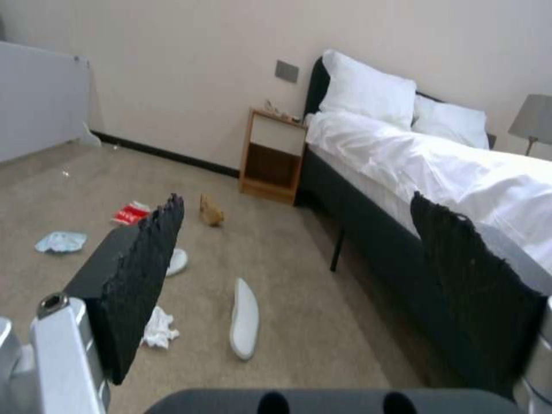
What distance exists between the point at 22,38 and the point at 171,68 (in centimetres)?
94.6

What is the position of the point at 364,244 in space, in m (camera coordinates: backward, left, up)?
(-1.180, -0.369, -0.115)

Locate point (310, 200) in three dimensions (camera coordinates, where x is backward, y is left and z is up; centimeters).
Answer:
(-221.9, -26.6, 4.7)

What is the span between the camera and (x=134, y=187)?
1.539 metres

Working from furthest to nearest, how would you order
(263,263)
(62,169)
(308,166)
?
(308,166)
(62,169)
(263,263)

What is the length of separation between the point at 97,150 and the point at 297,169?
1.351 meters

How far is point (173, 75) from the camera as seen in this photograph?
202.8cm

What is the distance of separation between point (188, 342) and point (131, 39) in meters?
1.823

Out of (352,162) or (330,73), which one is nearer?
(352,162)

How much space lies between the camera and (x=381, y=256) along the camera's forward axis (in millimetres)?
1058

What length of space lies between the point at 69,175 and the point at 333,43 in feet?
6.073

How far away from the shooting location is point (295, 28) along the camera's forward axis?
2078 millimetres

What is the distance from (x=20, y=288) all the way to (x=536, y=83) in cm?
355.2

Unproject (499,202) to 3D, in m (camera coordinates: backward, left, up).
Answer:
(-0.582, -0.465, 0.010)

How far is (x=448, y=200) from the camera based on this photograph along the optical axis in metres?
0.693

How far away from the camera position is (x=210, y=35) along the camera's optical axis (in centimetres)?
200.7

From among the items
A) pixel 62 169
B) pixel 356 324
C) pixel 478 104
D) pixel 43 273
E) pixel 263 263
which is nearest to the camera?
pixel 43 273

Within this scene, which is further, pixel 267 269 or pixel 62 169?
pixel 62 169

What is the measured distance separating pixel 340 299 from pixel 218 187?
3.515 ft

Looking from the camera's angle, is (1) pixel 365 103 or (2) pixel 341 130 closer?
(2) pixel 341 130

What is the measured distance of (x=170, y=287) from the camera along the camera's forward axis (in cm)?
92.9

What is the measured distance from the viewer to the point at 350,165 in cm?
127.9

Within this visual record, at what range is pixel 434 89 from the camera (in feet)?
7.678
